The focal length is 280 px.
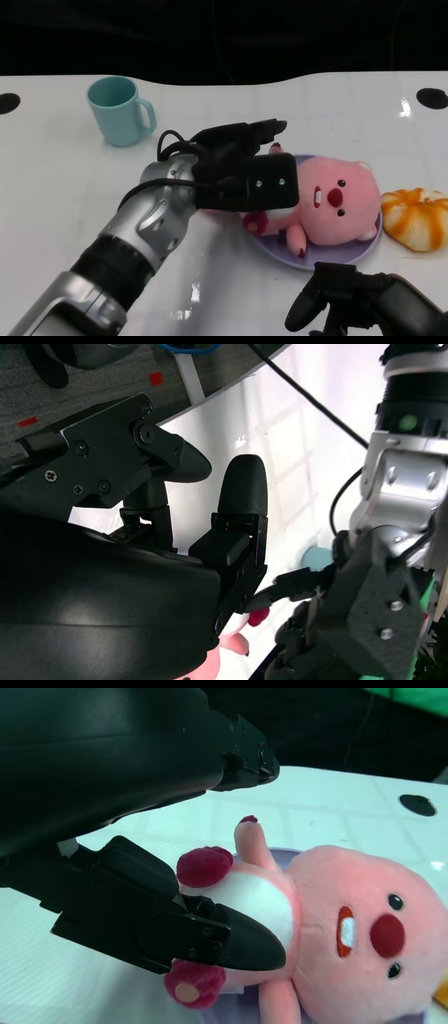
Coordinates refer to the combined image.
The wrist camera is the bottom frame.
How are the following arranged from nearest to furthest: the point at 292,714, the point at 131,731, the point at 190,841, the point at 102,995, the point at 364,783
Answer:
the point at 131,731 → the point at 102,995 → the point at 190,841 → the point at 364,783 → the point at 292,714

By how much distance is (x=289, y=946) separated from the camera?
0.150 m

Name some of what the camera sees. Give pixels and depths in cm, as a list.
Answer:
- white belly [260, 902]: 14.7 cm

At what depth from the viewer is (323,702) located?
64.1 cm

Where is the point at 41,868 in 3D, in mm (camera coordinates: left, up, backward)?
(51, -3, -75)

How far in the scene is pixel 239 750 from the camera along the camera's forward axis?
4.50 inches

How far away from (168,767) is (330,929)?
0.403 ft

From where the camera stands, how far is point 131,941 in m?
0.090

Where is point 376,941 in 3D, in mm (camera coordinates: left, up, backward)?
(-79, -46, -146)

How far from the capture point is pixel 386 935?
146 millimetres

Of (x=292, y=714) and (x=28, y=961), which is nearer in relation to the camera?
(x=28, y=961)

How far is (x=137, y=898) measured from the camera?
8.6 cm

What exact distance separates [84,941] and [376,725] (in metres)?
0.776

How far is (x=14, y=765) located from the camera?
50 mm

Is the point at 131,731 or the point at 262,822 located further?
the point at 262,822

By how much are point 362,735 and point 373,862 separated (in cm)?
62.9

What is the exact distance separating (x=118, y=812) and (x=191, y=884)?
0.299 feet

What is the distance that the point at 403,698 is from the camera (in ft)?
2.026
